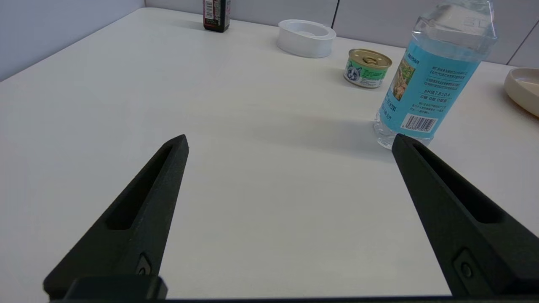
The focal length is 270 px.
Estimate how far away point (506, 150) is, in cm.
33.3
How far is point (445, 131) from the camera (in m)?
0.350
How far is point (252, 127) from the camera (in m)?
0.301
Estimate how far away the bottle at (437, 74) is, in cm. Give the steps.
Real span ≈ 6.1 cm
Edge pixels: (404, 53), (462, 90)
Apparent span = √((462 − 404)² + (90 − 53)²) = 69 px
Distance = focal length × real span ÷ apparent span = 270 × 6.1 ÷ 69 = 23.9 cm
